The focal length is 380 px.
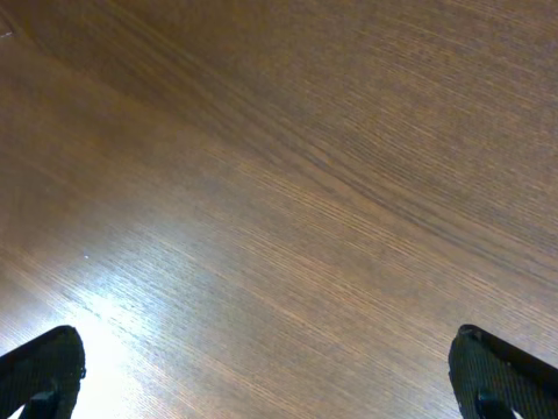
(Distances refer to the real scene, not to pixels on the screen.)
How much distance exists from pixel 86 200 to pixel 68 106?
0.085 metres

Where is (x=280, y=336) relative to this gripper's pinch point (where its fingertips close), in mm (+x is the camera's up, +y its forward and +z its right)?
(-68, 208, 4)

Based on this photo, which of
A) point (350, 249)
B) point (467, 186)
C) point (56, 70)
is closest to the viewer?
point (467, 186)

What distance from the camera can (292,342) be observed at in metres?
0.302

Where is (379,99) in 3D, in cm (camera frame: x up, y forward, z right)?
(7.6, 26.4, 7.0)

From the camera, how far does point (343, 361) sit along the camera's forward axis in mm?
293

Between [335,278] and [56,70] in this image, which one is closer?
[335,278]

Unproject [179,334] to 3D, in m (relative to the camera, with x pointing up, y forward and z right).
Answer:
(-0.110, 0.328, -0.087)

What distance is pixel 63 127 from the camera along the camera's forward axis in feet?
1.094

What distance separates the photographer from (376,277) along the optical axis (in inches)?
10.97

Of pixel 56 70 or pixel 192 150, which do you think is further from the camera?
pixel 56 70

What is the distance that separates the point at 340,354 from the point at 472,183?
0.158 m

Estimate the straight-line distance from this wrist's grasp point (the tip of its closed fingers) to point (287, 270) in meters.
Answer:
0.201

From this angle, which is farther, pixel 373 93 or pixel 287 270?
pixel 287 270

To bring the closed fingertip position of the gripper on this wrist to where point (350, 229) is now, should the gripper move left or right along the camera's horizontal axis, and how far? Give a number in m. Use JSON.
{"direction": "right", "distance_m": 0.055}

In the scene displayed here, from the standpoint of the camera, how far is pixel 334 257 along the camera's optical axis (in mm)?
285

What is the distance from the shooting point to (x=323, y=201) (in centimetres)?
28.2

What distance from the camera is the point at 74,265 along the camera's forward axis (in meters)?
0.348

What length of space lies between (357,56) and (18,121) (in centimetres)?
31.1

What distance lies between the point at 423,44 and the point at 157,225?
0.803 feet

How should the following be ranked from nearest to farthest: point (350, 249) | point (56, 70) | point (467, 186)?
point (467, 186)
point (350, 249)
point (56, 70)

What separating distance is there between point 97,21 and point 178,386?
1.064 ft

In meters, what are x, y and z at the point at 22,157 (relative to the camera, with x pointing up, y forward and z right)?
(0.049, 0.349, -0.243)

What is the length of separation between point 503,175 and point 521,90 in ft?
0.178

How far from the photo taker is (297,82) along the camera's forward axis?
0.907ft

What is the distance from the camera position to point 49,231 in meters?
0.351

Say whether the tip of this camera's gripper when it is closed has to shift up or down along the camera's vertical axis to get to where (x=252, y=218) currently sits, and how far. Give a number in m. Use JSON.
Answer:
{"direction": "up", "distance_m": 0.027}
